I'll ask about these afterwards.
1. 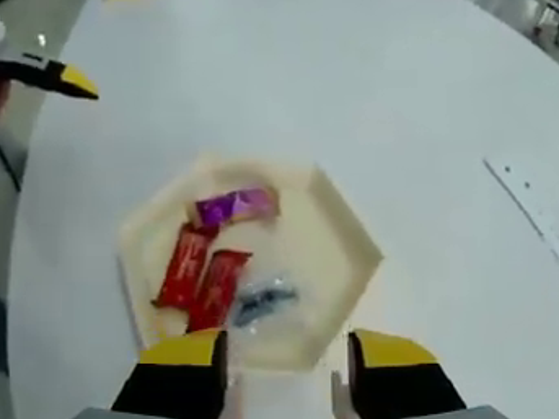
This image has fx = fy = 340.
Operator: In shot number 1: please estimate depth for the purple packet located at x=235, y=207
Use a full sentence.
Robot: The camera sees the purple packet located at x=235, y=207 at a depth of 31.3 centimeters.
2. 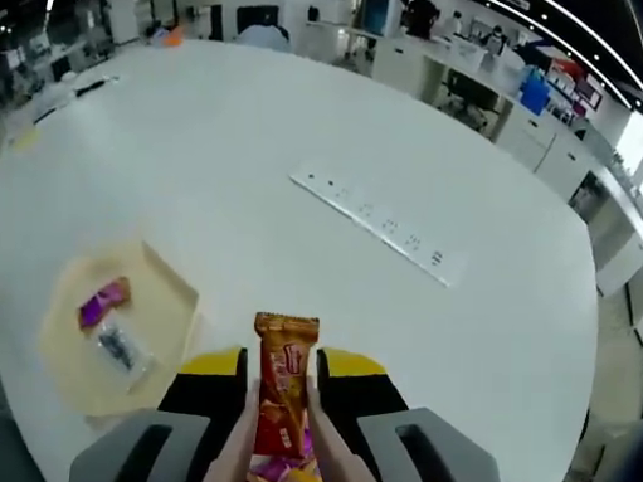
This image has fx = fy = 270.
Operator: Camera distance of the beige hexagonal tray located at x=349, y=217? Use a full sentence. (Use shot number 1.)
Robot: In camera coordinates, the beige hexagonal tray located at x=349, y=217 has a depth of 30.2 centimeters.
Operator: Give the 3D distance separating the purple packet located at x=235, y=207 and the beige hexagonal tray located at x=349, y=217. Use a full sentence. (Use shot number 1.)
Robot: The distance of the purple packet located at x=235, y=207 from the beige hexagonal tray located at x=349, y=217 is about 10.3 centimeters.
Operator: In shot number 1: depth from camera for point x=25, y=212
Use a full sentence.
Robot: Point x=25, y=212 has a depth from the camera of 32.1 centimeters.
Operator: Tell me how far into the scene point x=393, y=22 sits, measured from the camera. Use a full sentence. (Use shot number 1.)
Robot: The camera is separated from point x=393, y=22 by 66.5 centimeters.
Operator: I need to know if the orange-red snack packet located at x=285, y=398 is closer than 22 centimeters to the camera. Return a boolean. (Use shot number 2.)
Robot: True
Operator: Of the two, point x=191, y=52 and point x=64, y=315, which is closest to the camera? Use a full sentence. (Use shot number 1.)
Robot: Between point x=191, y=52 and point x=64, y=315, the lens is nearest to point x=64, y=315.
